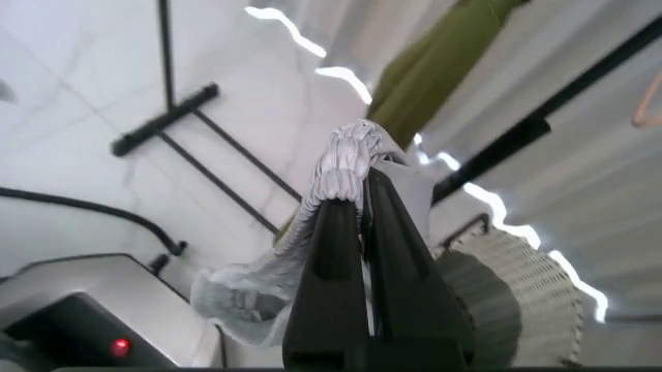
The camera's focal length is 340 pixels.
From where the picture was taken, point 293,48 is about 142.1 cm away.
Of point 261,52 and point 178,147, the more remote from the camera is point 261,52.
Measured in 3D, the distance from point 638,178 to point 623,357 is 59.2 cm.
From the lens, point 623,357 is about 107.8 cm away.
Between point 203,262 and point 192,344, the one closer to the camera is point 192,344.
